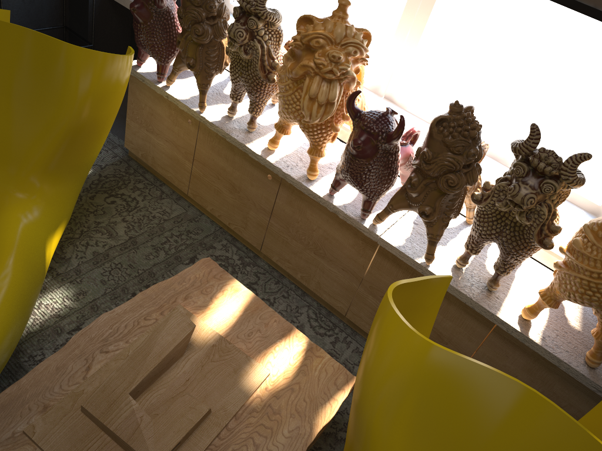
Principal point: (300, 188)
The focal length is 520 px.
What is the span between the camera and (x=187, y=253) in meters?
2.20

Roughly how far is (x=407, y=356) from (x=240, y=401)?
606 mm

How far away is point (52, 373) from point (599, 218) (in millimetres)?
1495

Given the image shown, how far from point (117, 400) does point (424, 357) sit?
0.76 meters

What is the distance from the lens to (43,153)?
1647 millimetres

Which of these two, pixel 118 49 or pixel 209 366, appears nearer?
pixel 209 366

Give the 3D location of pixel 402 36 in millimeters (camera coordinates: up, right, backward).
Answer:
(715, 479, -2458)

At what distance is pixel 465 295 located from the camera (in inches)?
65.0

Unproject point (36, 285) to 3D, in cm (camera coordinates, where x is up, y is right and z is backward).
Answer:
(-29, -80, -158)

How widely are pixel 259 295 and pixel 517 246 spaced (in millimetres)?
1028

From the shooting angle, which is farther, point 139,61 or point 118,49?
point 118,49

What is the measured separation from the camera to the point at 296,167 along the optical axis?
1977 mm

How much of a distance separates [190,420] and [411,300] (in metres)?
0.62

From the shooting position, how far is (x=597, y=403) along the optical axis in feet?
5.11

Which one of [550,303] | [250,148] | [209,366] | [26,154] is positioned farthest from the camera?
[250,148]

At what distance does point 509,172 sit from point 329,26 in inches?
26.8

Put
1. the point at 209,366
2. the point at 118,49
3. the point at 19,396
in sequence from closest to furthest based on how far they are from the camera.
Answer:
the point at 19,396 → the point at 209,366 → the point at 118,49

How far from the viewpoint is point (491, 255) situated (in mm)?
1852

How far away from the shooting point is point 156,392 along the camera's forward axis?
4.44 ft

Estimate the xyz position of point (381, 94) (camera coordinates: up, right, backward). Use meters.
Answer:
(0.47, 0.41, -2.63)

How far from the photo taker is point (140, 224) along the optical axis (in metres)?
2.26

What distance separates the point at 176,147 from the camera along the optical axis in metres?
2.32

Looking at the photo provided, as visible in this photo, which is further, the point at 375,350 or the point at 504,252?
the point at 504,252
